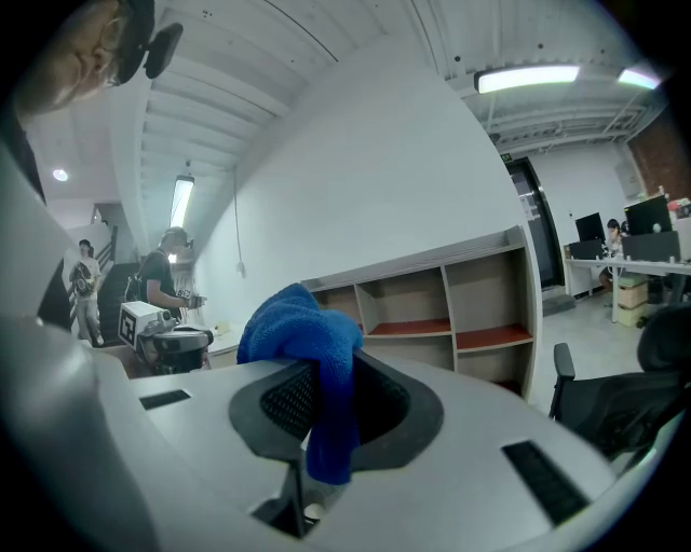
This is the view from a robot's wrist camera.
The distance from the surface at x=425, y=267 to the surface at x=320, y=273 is 0.567 m.
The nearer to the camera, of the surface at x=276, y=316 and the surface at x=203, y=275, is the surface at x=276, y=316.
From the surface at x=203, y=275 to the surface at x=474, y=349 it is 3.857 m.
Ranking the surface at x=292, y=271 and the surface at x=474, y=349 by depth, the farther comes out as the surface at x=292, y=271.
